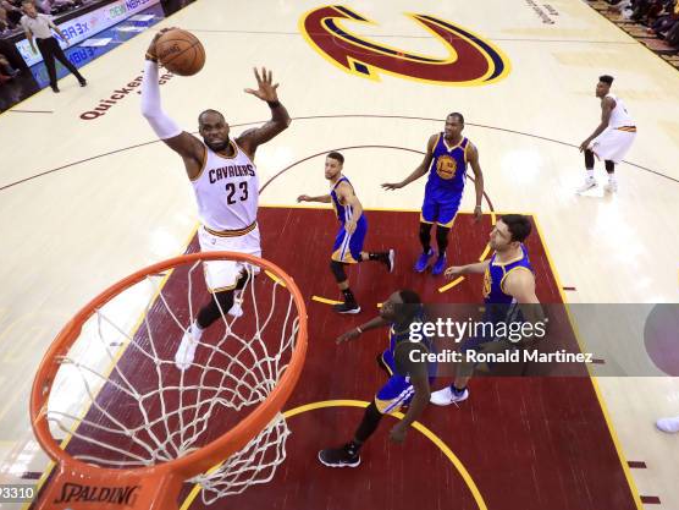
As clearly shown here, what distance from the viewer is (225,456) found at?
1.76 metres

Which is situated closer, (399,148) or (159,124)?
(159,124)

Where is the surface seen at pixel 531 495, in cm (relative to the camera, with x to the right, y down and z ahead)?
(124, 155, 294)

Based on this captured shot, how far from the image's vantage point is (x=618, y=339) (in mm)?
4042

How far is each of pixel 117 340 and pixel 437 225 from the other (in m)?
3.07

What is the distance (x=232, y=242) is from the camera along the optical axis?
3.35 meters

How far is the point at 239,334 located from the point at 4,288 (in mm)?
2549

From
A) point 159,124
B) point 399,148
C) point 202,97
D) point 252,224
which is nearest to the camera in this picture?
point 159,124

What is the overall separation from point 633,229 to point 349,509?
4601 millimetres

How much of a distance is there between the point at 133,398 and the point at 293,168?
12.4 feet

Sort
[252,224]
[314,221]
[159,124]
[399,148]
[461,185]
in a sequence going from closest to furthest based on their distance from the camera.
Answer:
[159,124], [252,224], [461,185], [314,221], [399,148]

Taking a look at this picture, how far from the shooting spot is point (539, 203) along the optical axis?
5712 millimetres

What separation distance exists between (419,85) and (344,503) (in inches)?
309

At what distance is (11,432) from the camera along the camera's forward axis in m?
3.23

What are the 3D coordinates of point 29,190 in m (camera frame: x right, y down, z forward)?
(-4.08, -0.85, 5.82)

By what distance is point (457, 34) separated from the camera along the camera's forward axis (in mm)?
11170

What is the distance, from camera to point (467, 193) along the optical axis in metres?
5.77

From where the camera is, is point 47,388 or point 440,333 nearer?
point 47,388

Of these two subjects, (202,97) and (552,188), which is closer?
(552,188)

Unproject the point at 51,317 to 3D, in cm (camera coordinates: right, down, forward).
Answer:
(-267, 58, 410)

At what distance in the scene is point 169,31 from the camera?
9.08 ft

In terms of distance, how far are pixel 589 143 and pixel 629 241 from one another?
133cm

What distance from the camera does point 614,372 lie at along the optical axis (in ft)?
12.3
